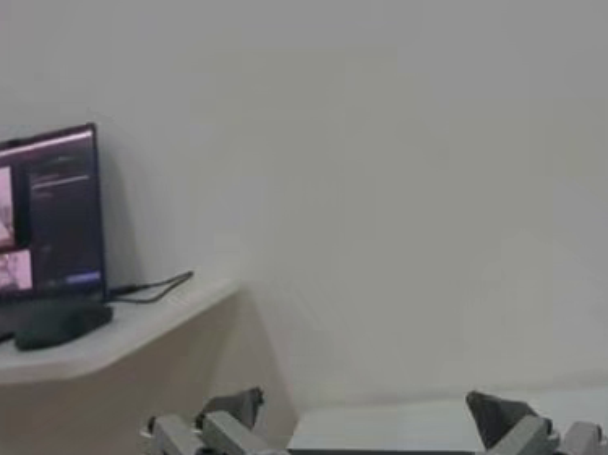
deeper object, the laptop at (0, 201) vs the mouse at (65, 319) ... laptop
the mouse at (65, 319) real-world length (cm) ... 9.7
